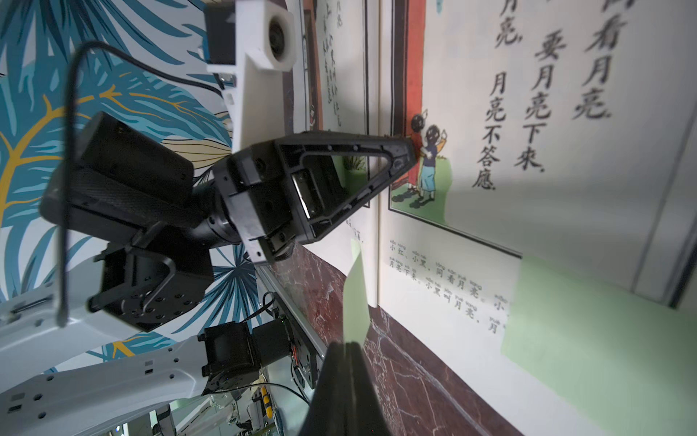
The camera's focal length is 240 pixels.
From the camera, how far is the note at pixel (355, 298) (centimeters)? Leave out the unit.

10.3

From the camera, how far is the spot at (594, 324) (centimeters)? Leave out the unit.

9.1

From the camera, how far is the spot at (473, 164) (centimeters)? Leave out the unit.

11.9

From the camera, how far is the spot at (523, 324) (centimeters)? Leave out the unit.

11.2

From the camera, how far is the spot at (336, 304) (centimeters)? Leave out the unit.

28.7

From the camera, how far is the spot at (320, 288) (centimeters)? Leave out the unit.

32.0

